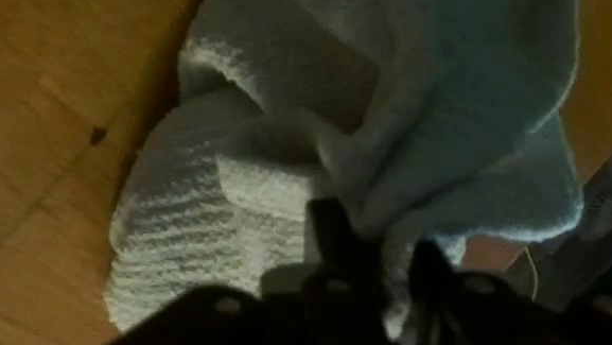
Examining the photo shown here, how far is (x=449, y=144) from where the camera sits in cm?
16.2

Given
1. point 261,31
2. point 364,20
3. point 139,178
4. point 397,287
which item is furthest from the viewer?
point 139,178

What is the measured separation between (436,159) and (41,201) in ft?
0.44

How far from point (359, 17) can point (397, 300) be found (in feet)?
0.22

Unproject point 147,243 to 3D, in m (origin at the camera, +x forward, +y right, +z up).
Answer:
(0.231, -0.048, -0.021)

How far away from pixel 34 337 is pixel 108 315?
0.086 ft

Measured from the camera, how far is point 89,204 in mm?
248

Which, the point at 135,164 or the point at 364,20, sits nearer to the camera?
the point at 364,20

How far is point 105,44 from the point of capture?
22.5 centimetres

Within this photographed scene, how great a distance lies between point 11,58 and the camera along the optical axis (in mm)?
211

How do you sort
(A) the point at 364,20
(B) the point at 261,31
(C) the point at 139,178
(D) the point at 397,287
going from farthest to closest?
(C) the point at 139,178 → (B) the point at 261,31 → (A) the point at 364,20 → (D) the point at 397,287

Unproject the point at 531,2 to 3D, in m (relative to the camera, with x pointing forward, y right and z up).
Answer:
(0.177, 0.049, 0.038)

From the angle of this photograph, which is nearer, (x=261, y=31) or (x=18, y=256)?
(x=261, y=31)

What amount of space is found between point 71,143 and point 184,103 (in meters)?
0.04

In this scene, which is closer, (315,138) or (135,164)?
(315,138)

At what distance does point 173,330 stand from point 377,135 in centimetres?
6.6

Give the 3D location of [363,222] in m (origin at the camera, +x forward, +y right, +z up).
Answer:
(0.157, 0.011, -0.010)

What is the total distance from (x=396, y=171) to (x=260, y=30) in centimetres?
6.2

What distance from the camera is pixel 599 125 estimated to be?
38.9cm

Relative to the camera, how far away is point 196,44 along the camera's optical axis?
0.711 feet

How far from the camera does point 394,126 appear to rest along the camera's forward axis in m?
0.16

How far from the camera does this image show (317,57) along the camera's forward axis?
0.625 feet

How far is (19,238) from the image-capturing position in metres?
0.24
